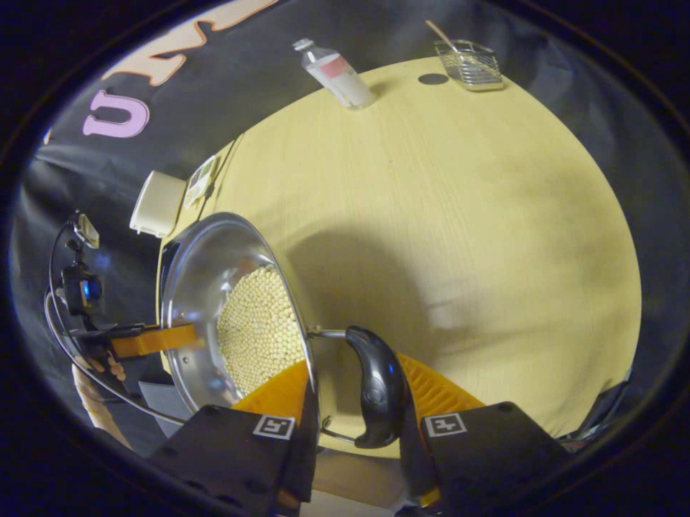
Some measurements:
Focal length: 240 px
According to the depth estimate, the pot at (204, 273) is 0.247 meters from the camera.
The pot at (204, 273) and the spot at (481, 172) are 0.352 meters apart.
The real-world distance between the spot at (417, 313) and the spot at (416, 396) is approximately 0.137 meters.
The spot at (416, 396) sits 0.084 meters from the camera.
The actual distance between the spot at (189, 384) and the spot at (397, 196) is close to 0.378 meters.
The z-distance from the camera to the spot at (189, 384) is 0.204 meters.
